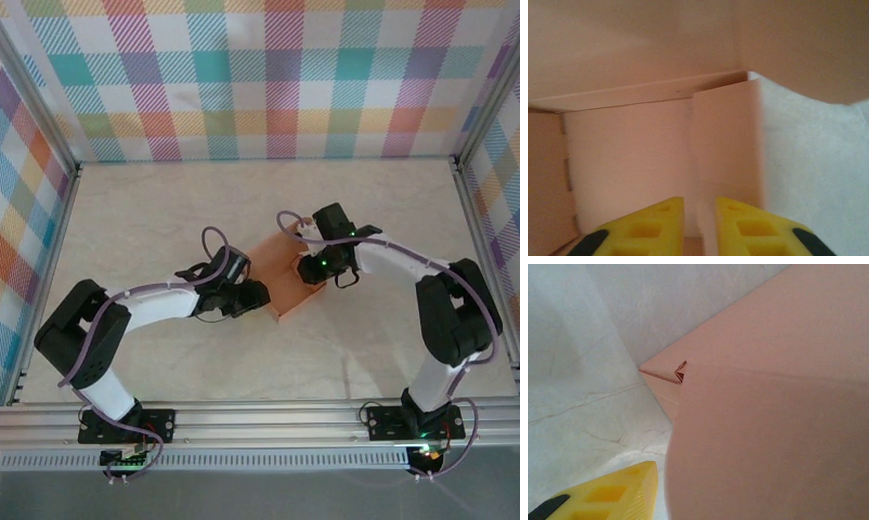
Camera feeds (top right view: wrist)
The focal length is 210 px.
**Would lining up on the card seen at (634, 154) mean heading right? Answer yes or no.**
no

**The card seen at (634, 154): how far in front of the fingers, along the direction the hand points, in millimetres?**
~63 millimetres

